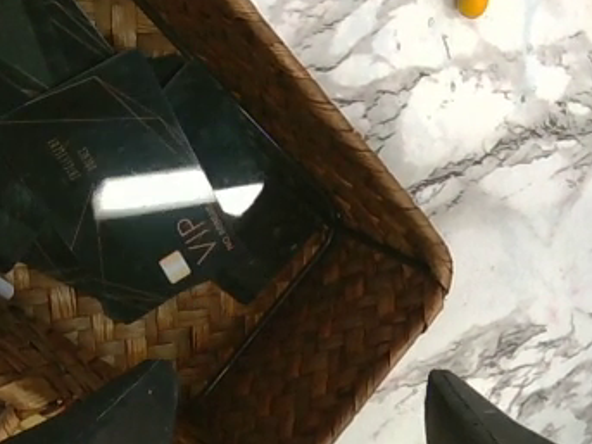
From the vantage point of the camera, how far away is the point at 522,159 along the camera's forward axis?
344 millimetres

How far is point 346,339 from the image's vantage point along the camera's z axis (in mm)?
245

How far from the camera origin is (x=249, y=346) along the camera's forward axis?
284 millimetres

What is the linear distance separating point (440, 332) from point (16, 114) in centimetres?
22.8

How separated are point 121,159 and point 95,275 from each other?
0.139 feet

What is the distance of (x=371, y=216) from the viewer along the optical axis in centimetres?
25.1

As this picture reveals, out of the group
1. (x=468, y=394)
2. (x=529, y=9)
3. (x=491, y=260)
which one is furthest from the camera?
(x=491, y=260)

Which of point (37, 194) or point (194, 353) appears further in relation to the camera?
point (194, 353)

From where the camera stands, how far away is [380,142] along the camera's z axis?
0.297 meters

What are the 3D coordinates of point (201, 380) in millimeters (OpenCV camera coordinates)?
(-40, 67, 279)

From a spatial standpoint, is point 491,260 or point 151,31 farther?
point 491,260

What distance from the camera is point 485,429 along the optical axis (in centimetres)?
9.9

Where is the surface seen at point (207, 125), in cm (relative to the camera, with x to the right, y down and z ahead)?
(-3.1, -3.4, 24.9)

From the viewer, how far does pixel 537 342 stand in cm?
39.3

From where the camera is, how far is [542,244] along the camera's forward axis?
37.0cm

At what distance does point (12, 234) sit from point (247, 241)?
8.6cm

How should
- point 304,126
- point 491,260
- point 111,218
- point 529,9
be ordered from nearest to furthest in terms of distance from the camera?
point 304,126 < point 111,218 < point 529,9 < point 491,260

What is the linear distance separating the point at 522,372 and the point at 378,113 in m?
0.196

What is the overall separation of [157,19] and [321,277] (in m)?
0.114

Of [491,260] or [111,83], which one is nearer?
[111,83]

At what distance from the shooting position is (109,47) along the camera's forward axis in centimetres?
22.7

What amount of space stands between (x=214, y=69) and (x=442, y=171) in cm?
12.7

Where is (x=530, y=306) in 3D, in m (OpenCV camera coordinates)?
(0.135, 0.048, 0.380)
